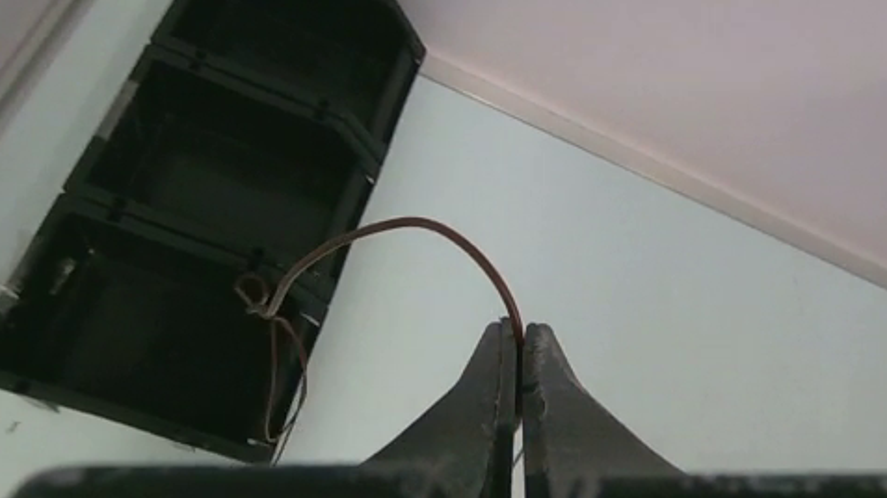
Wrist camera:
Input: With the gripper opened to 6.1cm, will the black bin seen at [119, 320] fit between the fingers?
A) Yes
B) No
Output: B
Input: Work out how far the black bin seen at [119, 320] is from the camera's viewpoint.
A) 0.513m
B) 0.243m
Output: A
